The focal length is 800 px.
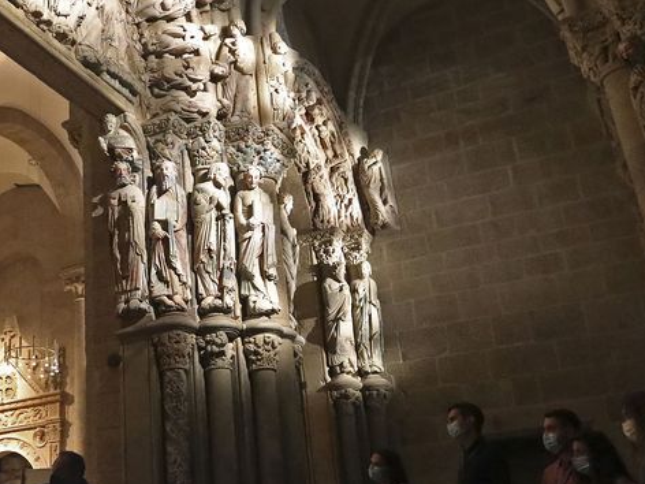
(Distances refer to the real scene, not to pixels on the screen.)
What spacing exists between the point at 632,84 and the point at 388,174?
6439 millimetres

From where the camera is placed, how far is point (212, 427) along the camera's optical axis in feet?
22.6

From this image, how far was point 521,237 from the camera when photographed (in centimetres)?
1234

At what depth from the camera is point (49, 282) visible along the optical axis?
17358 mm

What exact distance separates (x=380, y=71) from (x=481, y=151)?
2.32 meters

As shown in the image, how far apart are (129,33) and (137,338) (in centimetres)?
306

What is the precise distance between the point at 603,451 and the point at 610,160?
970 cm

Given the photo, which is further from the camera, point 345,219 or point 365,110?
point 365,110

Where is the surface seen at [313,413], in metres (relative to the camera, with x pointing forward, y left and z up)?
(10.96, 0.16, -2.33)

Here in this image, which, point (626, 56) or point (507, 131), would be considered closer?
point (626, 56)

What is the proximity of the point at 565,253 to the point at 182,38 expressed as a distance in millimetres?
6515

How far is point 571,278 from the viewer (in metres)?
11.9

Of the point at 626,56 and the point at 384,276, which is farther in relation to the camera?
the point at 384,276

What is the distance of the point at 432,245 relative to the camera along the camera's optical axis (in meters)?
12.7

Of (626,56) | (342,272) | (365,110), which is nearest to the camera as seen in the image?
(626,56)

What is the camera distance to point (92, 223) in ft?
25.6

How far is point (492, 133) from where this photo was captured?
1302 centimetres

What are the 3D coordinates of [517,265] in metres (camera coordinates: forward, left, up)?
(12.20, -2.63, -0.37)

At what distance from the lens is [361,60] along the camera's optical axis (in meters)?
13.7

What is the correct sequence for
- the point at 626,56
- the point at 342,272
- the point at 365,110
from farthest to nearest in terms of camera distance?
the point at 365,110, the point at 342,272, the point at 626,56

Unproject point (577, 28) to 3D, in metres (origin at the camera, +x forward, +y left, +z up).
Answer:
(7.80, -2.13, 1.85)

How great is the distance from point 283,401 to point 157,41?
3.72 meters

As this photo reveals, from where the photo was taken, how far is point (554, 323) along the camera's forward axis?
11765 mm
